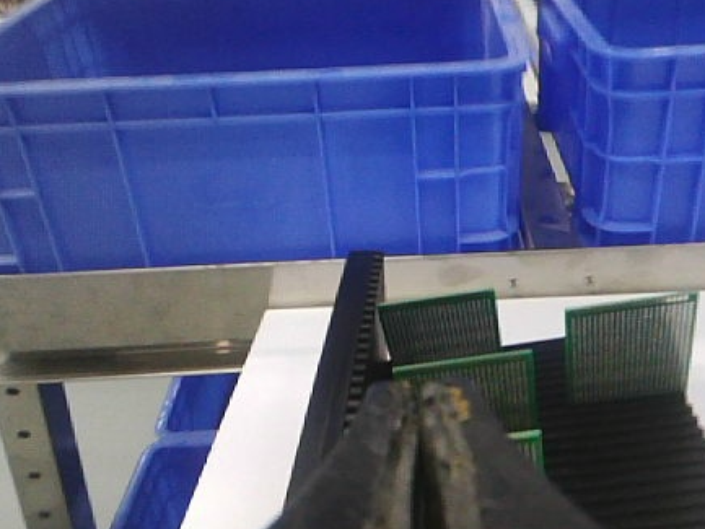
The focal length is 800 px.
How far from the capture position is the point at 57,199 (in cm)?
59.0

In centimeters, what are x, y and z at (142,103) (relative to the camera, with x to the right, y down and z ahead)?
(-13.9, -10.7, 54.4)

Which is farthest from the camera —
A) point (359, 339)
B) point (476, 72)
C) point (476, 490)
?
point (476, 72)

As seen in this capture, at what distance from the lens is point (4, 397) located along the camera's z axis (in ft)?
2.780

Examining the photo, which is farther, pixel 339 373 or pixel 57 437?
pixel 57 437

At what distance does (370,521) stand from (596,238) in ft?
1.764

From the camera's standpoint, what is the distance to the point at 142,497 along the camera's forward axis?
96.4 cm

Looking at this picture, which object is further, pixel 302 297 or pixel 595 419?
pixel 302 297

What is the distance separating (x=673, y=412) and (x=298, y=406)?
21.6 cm

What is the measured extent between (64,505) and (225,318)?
0.419m

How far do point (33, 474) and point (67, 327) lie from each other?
1.091ft

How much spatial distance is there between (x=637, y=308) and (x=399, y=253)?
26.1cm

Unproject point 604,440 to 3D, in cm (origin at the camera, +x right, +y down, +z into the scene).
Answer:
(12.1, 8.4, 37.7)

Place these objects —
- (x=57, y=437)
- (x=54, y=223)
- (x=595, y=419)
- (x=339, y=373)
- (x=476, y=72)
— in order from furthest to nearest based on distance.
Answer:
(x=57, y=437) → (x=54, y=223) → (x=476, y=72) → (x=595, y=419) → (x=339, y=373)

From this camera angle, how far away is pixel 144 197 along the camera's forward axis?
1.922 ft

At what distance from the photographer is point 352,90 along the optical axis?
1.741 ft

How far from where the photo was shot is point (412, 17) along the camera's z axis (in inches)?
32.05

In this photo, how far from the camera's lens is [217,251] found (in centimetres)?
60.8

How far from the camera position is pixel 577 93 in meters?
0.602

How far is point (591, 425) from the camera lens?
1.275 ft

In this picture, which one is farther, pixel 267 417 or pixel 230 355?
pixel 230 355

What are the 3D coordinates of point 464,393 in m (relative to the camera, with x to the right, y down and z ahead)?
(0.017, 0.019, 0.120)

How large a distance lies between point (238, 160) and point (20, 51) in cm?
27.8
